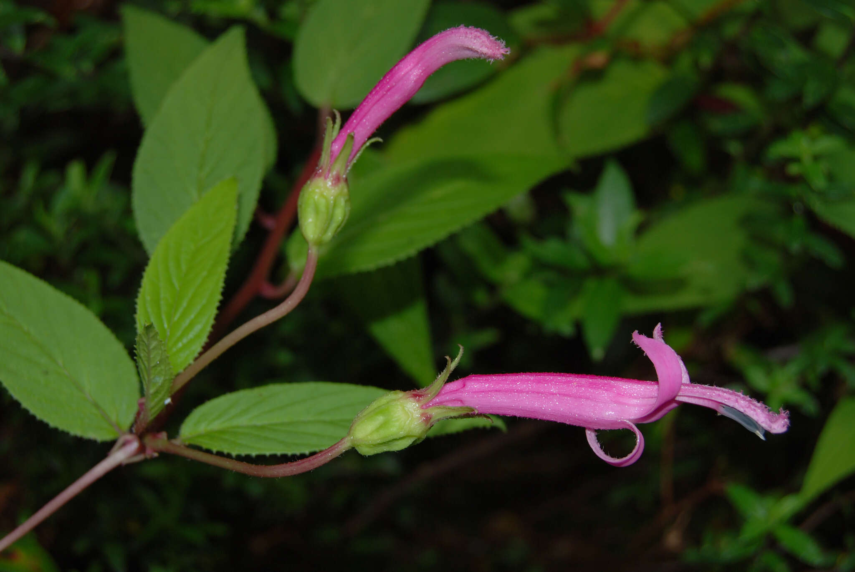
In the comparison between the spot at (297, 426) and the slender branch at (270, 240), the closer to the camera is the spot at (297, 426).
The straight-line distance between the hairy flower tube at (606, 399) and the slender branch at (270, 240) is 8.2 cm.
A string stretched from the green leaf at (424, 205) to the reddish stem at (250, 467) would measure 7.1 cm.
